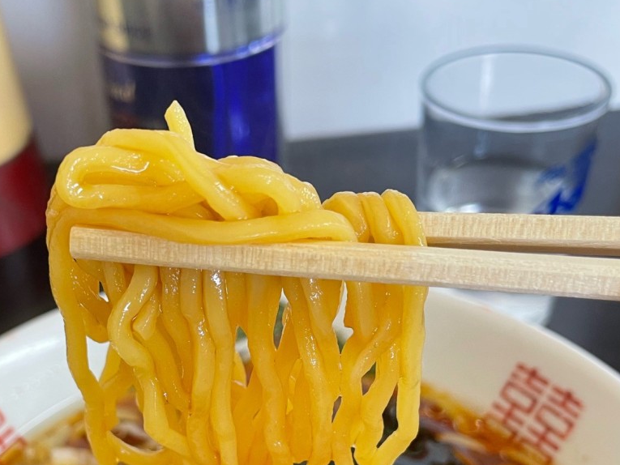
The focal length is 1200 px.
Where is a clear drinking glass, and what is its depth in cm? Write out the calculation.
Location: (509, 139)
Edges: (491, 304), (519, 47)
Apparent span = sqrt((519 - 491)^2 + (304 - 47)^2) = 259 px
Real span ≈ 8.6 cm
Depth = focal length * real span / apparent span = 1200 * 8.6 / 259 = 39.8 cm
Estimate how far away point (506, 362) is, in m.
0.33
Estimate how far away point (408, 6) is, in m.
0.42
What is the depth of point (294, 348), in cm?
25.7
